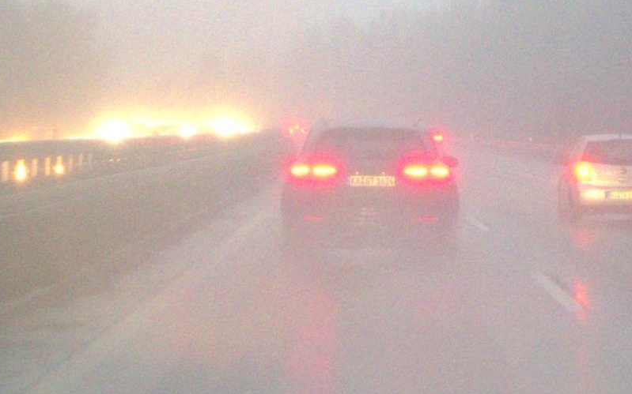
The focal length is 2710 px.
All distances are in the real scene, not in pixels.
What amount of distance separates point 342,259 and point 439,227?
1.01 m

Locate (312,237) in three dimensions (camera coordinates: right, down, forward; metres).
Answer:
(-0.03, 0.40, 26.94)

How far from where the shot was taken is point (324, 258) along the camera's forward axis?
27.0 m

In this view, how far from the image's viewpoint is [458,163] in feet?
88.5

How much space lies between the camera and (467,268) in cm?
2696

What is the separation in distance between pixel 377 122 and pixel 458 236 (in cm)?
139

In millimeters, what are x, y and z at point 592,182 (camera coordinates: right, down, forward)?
(4242, -212, 41365)

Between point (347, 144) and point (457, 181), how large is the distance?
1154 millimetres

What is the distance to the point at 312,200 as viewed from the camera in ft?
88.5

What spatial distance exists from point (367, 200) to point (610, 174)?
48.9 ft

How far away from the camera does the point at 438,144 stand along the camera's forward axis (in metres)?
27.1

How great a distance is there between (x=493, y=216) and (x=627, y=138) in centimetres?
1459

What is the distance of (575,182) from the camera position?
4107 cm

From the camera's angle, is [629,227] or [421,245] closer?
[421,245]

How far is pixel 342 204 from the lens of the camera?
27.0 m

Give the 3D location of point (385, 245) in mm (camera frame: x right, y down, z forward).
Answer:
(694, 477, 26965)

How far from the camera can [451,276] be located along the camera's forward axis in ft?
88.5

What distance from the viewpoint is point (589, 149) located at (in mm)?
41309

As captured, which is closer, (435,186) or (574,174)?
(435,186)

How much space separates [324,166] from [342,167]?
19 centimetres
